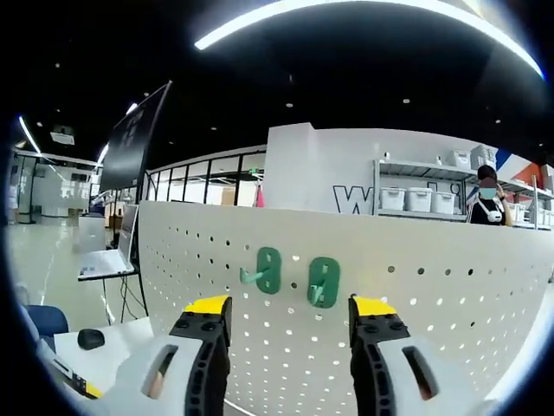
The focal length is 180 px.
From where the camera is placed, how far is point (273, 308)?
0.158 meters

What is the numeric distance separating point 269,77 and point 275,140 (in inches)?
44.03

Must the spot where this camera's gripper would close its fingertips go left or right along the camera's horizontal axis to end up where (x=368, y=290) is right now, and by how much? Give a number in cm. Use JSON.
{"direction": "right", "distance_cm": 5.2}

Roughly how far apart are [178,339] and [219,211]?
0.507 feet

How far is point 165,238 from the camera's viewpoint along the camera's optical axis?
0.794 ft

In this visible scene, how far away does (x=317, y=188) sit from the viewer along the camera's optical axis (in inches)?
105.16

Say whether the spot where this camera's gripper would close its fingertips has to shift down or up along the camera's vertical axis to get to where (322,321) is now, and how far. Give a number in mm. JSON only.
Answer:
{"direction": "down", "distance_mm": 40}

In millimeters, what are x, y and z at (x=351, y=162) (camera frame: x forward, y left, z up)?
(2482, -928, 736)

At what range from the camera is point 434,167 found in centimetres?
157.5

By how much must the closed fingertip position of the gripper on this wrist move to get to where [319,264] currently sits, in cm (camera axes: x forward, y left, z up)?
(1.5, -1.5, 1.4)

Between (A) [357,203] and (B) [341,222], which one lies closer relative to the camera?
(B) [341,222]

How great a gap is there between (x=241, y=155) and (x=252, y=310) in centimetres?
398.4

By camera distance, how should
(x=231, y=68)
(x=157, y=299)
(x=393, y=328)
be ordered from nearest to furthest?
(x=393, y=328), (x=157, y=299), (x=231, y=68)

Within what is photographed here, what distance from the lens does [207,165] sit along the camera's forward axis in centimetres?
410.9

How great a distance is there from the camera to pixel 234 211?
18.0cm

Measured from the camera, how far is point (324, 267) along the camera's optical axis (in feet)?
0.462

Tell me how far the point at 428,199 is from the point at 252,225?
2080 mm

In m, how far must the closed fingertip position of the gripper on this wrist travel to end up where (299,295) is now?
0.026

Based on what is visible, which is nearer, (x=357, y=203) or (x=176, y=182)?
(x=357, y=203)

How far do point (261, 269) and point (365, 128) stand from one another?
9.415ft

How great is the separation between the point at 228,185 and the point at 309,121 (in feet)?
7.257

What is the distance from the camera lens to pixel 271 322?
0.159 metres

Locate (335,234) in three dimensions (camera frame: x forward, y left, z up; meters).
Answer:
(0.138, -0.038, -0.017)

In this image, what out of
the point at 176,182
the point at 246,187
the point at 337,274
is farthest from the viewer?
the point at 176,182

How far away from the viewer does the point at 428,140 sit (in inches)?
77.27

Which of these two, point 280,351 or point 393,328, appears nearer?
point 393,328

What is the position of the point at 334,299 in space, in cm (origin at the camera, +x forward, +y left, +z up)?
(13.5, -3.9, -7.1)
